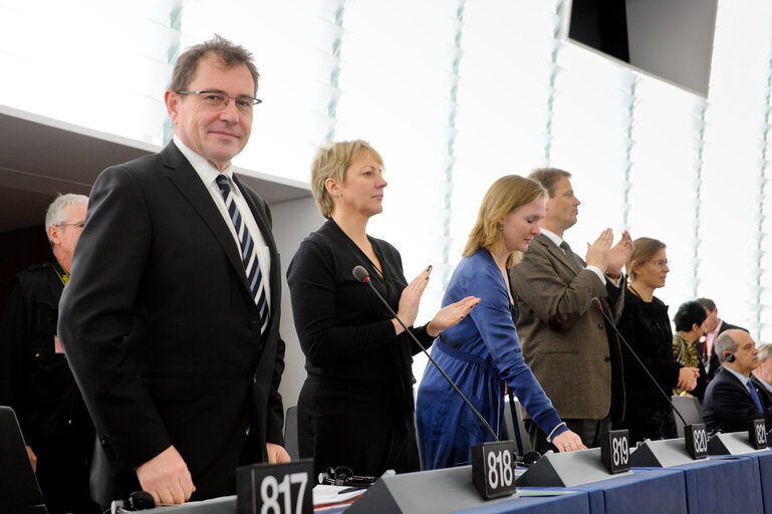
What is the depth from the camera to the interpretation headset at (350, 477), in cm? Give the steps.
Edge pixels: (318, 474), (377, 479)
True size across the line of sight ~ 10.9 cm
Size in pixels = sqrt((377 - 318)**2 + (479 - 474)**2) = 59 px
Focal length ~ 790 px
Distance from the camera = focal length * true size / size in pixels = 790 * 10.9 / 59 = 145.9 cm
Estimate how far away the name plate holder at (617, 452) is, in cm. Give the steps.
Edge pixels: (613, 430), (616, 474)
True size across the line of sight ~ 9.8 cm
Size in pixels = sqrt((616 - 613)**2 + (474 - 430)**2) = 44 px
Distance from the camera = focal length * true size / size in pixels = 790 * 9.8 / 44 = 176.0 cm
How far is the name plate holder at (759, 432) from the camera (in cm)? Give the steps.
Edge pixels: (760, 419), (760, 449)
True size across the line of sight ~ 10.0 cm
Size in pixels = 449 - 419 = 30 px
Distance from the camera = focal length * true size / size in pixels = 790 * 10.0 / 30 = 263.3 cm
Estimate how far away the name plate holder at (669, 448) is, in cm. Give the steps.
Edge pixels: (630, 459), (708, 439)
True size across the line of sight ~ 20.9 cm
Size in pixels = sqrt((708 - 630)**2 + (459 - 439)**2) = 81 px
Distance from the camera = focal length * true size / size in pixels = 790 * 20.9 / 81 = 203.8 cm
